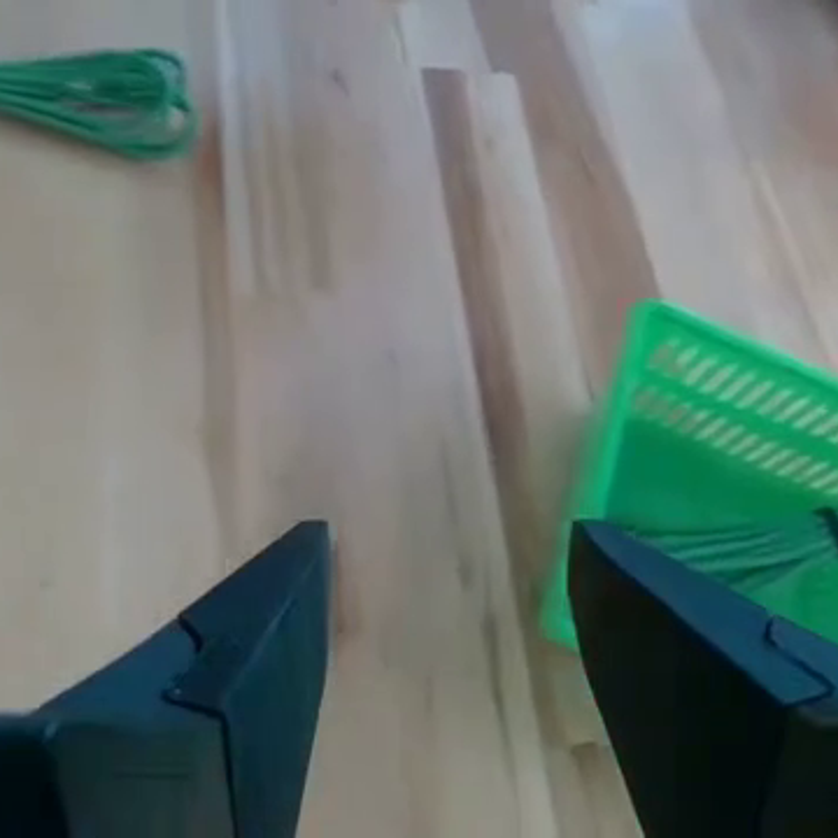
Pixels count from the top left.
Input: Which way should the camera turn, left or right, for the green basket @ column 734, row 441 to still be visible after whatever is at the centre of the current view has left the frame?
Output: Right
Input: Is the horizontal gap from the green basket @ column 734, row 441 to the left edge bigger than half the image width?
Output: Yes
